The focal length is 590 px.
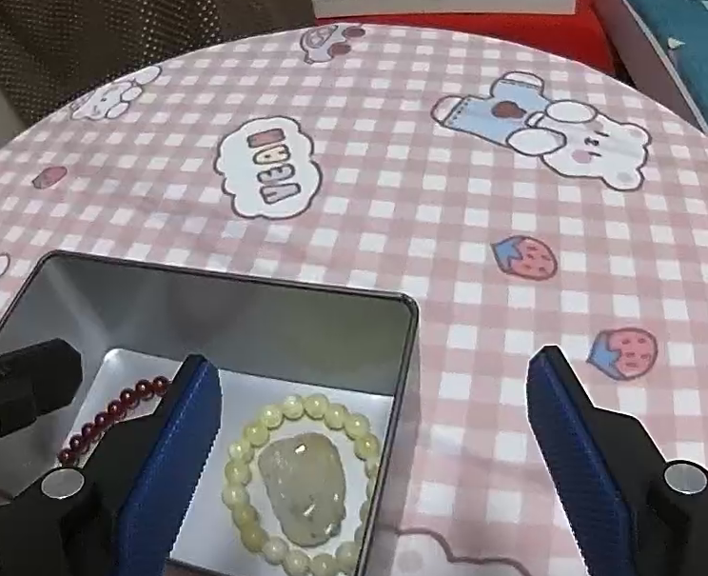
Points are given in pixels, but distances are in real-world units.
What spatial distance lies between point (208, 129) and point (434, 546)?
0.290 m

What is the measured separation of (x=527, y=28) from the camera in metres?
1.190

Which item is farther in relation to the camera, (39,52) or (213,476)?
(39,52)

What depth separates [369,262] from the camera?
283mm

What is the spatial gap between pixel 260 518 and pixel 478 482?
0.080 m

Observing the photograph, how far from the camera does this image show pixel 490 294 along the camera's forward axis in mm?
262

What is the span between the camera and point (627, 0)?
111.7 centimetres

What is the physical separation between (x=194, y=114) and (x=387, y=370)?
25.4 cm

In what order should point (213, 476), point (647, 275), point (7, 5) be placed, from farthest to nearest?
point (7, 5), point (647, 275), point (213, 476)

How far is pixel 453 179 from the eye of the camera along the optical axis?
1.032 feet

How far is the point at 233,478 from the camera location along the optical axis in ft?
0.686

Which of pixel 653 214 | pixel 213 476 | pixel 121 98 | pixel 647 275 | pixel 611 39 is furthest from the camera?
pixel 611 39

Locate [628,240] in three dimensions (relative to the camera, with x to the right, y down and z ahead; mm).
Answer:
(138, -21, 273)

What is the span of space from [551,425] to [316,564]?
4.74 inches

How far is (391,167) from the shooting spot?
12.85 inches

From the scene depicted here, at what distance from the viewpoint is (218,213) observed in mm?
315

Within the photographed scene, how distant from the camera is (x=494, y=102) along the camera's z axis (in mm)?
358

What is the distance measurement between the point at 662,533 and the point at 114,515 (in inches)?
2.94

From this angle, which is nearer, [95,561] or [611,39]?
[95,561]

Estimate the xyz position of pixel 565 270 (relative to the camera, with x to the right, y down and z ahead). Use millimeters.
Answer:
(100, -7, 265)

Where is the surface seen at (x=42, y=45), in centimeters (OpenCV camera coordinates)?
(-55.7, -41.3, 87.2)

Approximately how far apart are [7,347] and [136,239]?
5.06 inches

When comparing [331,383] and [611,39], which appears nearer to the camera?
[331,383]
